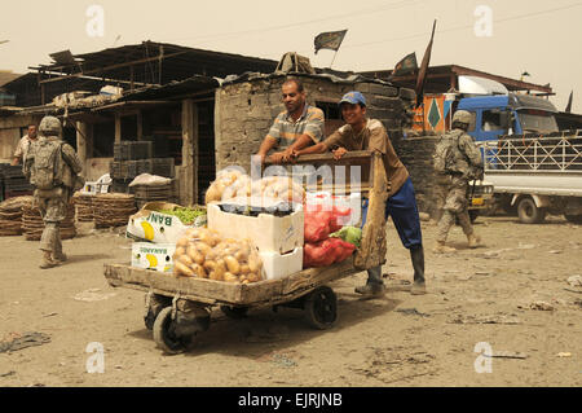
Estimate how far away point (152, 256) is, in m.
4.172
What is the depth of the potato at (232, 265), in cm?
374.2
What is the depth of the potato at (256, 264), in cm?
381.9
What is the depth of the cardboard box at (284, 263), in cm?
395.7
